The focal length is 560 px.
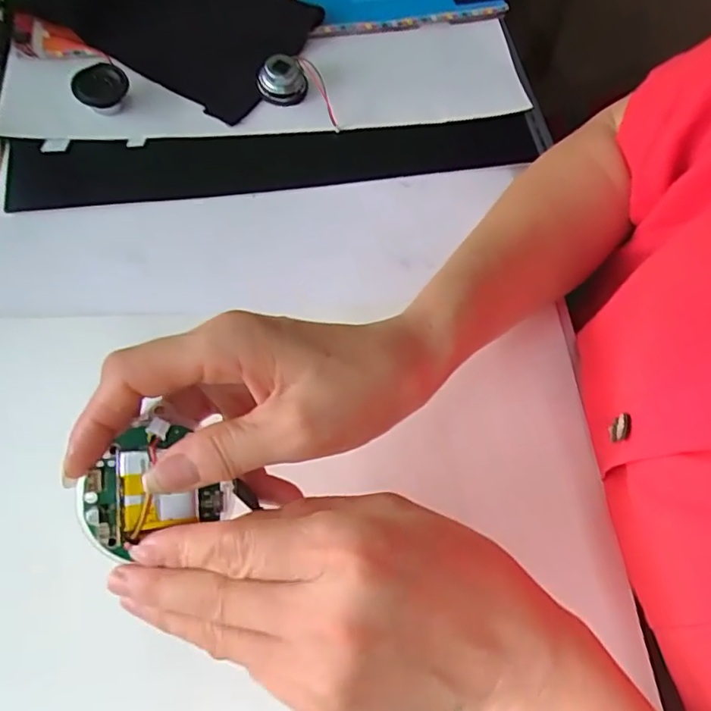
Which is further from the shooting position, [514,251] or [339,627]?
[514,251]

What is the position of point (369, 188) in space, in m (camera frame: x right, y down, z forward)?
(0.010, -0.114, 0.382)

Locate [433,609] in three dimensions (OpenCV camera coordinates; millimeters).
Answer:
(26, 84, 187)

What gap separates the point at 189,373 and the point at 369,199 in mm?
223

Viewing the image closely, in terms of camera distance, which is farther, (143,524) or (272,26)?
(272,26)

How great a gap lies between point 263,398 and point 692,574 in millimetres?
169

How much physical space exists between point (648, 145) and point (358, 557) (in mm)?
263

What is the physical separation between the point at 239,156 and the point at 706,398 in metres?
0.33

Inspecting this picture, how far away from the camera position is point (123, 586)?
217 millimetres

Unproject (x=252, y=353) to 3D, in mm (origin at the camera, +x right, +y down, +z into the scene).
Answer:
(-38, -1, 208)

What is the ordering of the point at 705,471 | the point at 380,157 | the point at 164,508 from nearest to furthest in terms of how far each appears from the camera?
the point at 705,471, the point at 164,508, the point at 380,157

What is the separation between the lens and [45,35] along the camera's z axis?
417mm

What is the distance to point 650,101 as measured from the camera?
0.991 ft

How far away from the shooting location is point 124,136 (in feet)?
1.28

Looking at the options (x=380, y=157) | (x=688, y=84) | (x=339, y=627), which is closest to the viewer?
(x=339, y=627)

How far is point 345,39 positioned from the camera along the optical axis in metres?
0.43

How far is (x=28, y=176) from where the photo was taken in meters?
0.37

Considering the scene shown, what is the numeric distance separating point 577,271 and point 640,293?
0.237ft

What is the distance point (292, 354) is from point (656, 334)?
156 millimetres

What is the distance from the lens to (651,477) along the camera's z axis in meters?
0.22

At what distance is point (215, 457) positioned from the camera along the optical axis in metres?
0.21

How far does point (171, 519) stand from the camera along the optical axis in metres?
0.22

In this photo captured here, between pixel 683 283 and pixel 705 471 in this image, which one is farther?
pixel 683 283
